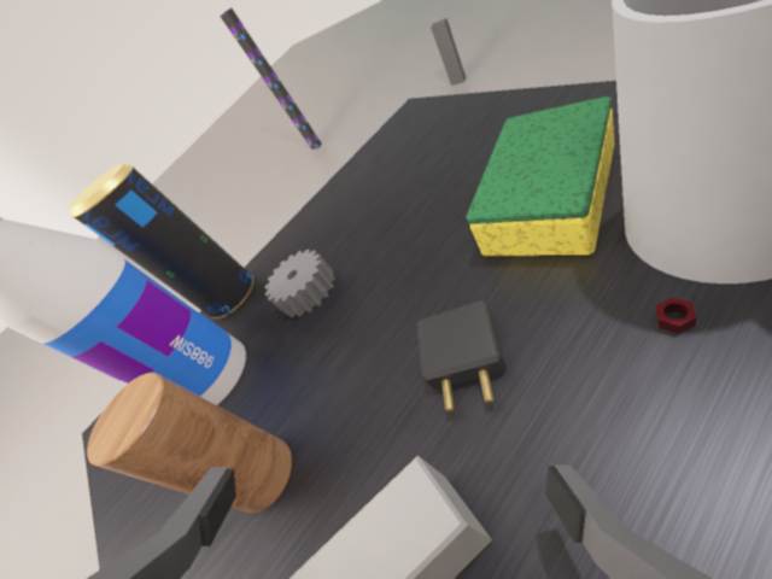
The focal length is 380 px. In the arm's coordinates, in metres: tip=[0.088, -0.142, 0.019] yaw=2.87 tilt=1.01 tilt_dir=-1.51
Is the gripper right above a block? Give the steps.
Block: at (403, 533)
Where the gripper would land if it went straight down: (431, 504)
Gap right in the image ≈ -0.011 m
Gap up in the image ≈ -0.008 m
Image right, in the arm's axes = (cos(yaw), sin(yaw)) = (cos(2.87), sin(2.87)) = (-0.963, 0.268)
Image up, in the arm's axes = (-sin(yaw), cos(yaw)) = (-0.268, -0.963)
Move = gap right * image right + gap up * image up = -0.011 * (-0.963, 0.268) + (-0.008) * (-0.268, -0.963) = (0.013, 0.005) m
Goal = tip + move = (0.088, -0.142) + (0.013, 0.005) = (0.101, -0.137) m
Length of the move = sqrt(0.013^2 + 0.005^2) = 0.014 m
Lined up (within 0.02 m)? 0.014 < 0.02, so yes
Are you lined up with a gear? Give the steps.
Gear: at (299, 284)
Where the gripper would land if it went straight down: (431, 504)
Gap right in the image ≈ -0.094 m
Gap up in the image ≈ 0.159 m
Image right, in the arm's axes = (cos(yaw), sin(yaw)) = (cos(2.87), sin(2.87)) = (-0.963, 0.268)
Image up, in the arm's axes = (-sin(yaw), cos(yaw)) = (-0.268, -0.963)
Move = gap right * image right + gap up * image up = -0.094 * (-0.963, 0.268) + 0.159 * (-0.268, -0.963) = (0.048, -0.178) m
Goal = tip + move = (0.088, -0.142) + (0.048, -0.178) = (0.136, -0.320) m
Length of the move = sqrt(0.048^2 + (-0.178)^2) = 0.184 m
Lined up (within 0.02 m)? 0.184 >= 0.02, so no
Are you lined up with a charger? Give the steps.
Charger: at (460, 350)
Where the gripper would land if it went straight down: (431, 504)
Gap right in the image ≈ 0.015 m
Gap up in the image ≈ 0.070 m
Image right, in the arm's axes = (cos(yaw), sin(yaw)) = (cos(2.87), sin(2.87)) = (-0.963, 0.268)
Image up, in the arm's axes = (-sin(yaw), cos(yaw)) = (-0.268, -0.963)
Move = gap right * image right + gap up * image up = 0.015 * (-0.963, 0.268) + 0.070 * (-0.268, -0.963) = (-0.033, -0.063) m
Goal = tip + move = (0.088, -0.142) + (-0.033, -0.063) = (0.055, -0.205) m
Length of the move = sqrt((-0.033)^2 + (-0.063)^2) = 0.071 m
Lined up (within 0.02 m)? 0.071 >= 0.02, so no
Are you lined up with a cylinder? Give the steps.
Cylinder: at (187, 443)
Where the gripper would land if it went straight down: (431, 504)
Gap right in the image ≈ -0.095 m
Gap up in the image ≈ 0.027 m
Image right, in the arm's axes = (cos(yaw), sin(yaw)) = (cos(2.87), sin(2.87)) = (-0.963, 0.268)
Image up, in the arm's axes = (-sin(yaw), cos(yaw)) = (-0.268, -0.963)
Move = gap right * image right + gap up * image up = -0.095 * (-0.963, 0.268) + 0.027 * (-0.268, -0.963) = (0.084, -0.051) m
Goal = tip + move = (0.088, -0.142) + (0.084, -0.051) = (0.172, -0.193) m
Length of the move = sqrt(0.084^2 + (-0.051)^2) = 0.098 m
Lined up (within 0.02 m)? 0.098 >= 0.02, so no
